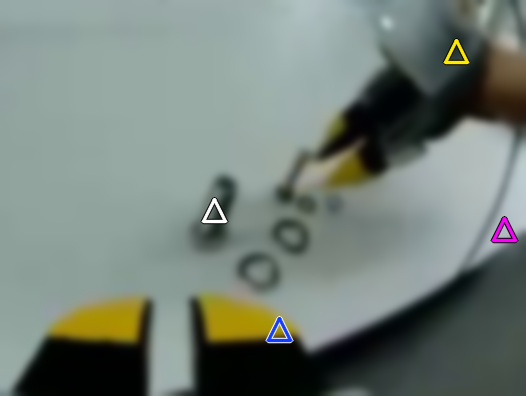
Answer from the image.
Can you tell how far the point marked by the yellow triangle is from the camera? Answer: 0.240 m
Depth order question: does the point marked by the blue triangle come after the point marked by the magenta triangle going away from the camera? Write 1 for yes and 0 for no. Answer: 0
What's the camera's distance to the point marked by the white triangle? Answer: 0.313 m
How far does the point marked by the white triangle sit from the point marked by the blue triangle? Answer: 0.221 m
